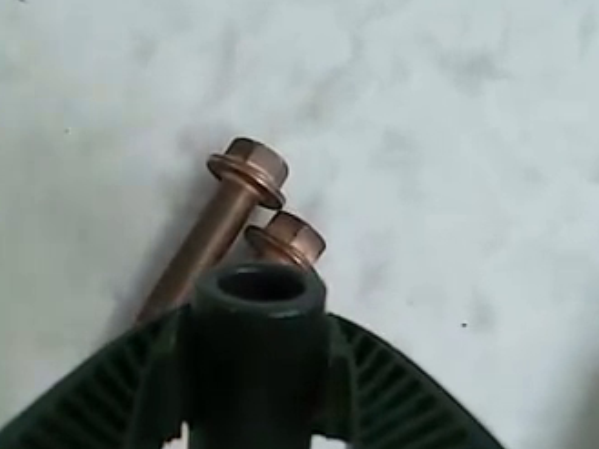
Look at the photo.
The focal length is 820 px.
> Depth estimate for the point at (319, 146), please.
20.6 cm
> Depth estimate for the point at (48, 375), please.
18.1 cm
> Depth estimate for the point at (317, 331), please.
12.8 cm
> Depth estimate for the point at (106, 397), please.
11.2 cm
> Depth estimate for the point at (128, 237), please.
19.2 cm
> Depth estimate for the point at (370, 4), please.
21.8 cm
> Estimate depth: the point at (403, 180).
20.8 cm
